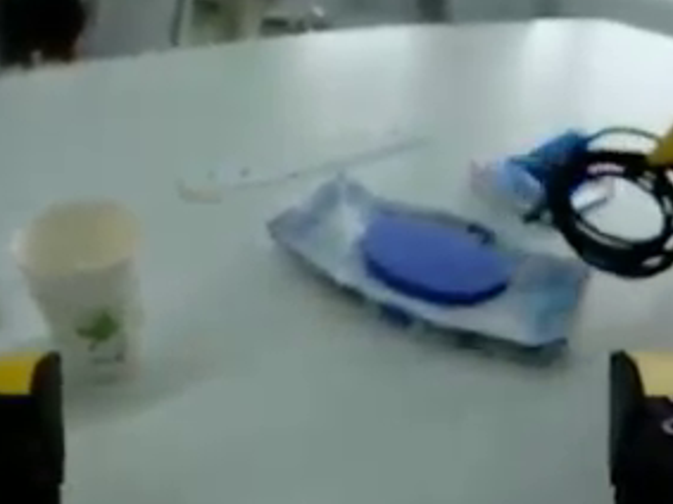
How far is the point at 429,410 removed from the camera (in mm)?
254

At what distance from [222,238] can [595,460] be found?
29.4 cm

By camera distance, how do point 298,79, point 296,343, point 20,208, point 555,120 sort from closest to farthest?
point 296,343, point 20,208, point 555,120, point 298,79

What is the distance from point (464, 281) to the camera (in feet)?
1.061

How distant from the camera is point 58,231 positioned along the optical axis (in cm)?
24.6

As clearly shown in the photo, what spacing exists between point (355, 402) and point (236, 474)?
7.3cm

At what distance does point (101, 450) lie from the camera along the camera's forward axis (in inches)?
8.55

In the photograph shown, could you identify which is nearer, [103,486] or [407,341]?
[103,486]

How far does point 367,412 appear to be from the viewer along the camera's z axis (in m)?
0.253

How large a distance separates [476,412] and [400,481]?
0.192ft

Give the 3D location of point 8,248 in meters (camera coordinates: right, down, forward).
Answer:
(-0.258, 0.010, 0.339)

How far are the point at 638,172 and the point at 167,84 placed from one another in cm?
64.7

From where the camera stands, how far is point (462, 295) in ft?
1.026

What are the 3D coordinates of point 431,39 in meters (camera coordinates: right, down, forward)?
(0.219, -0.474, 1.052)

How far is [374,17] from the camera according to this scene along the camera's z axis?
242.9cm

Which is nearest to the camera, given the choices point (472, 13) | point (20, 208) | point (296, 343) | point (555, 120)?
point (296, 343)

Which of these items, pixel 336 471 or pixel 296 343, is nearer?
pixel 336 471

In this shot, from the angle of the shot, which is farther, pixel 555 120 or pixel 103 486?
pixel 555 120

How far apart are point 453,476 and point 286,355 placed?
116 millimetres

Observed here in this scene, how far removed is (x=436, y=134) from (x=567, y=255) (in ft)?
0.840

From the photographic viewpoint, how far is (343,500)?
210mm

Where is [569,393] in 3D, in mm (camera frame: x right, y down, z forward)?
(129, 86, 258)

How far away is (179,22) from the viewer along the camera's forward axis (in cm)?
153.7
